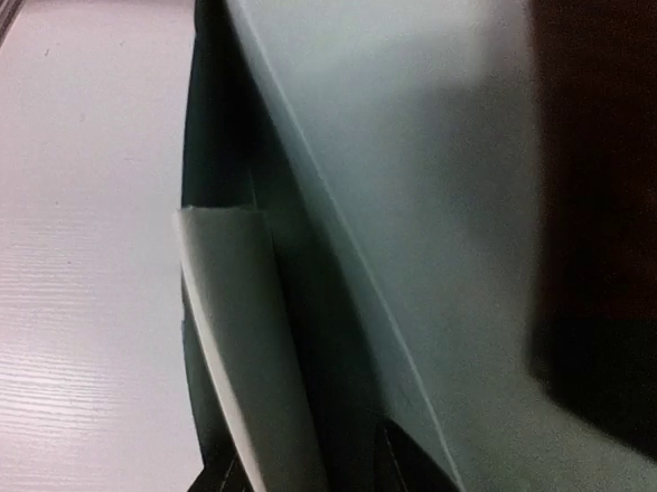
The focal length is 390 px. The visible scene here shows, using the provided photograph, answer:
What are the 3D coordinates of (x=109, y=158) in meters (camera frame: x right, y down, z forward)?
(-0.171, -0.069, 0.262)

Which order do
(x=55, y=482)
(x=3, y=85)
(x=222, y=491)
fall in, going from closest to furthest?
(x=222, y=491) < (x=55, y=482) < (x=3, y=85)

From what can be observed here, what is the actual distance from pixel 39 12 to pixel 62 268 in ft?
0.89

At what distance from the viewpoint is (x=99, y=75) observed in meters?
0.27

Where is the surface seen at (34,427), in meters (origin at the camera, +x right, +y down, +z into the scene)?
(-0.200, 0.124, 0.188)

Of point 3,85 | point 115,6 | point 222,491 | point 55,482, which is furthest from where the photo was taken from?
point 115,6

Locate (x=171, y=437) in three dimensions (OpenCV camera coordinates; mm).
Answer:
(-108, 133, 229)

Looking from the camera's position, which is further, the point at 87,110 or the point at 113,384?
the point at 87,110

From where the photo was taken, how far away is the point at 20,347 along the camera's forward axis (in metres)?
0.20

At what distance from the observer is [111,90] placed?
27.5 cm

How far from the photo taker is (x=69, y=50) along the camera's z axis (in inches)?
10.45

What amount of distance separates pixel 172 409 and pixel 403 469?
215 mm

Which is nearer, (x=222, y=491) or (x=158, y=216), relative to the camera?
(x=222, y=491)

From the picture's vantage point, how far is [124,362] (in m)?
0.23

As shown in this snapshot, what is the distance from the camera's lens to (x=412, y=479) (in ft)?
0.22

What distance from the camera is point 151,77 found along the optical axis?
0.29m

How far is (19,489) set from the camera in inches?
6.62

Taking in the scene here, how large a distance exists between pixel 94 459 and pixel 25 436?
5.3cm

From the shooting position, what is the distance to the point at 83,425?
0.20 metres

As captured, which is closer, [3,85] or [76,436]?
[76,436]

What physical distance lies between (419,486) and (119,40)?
1.289 feet

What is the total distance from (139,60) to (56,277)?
0.20 meters

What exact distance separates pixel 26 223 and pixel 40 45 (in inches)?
7.07
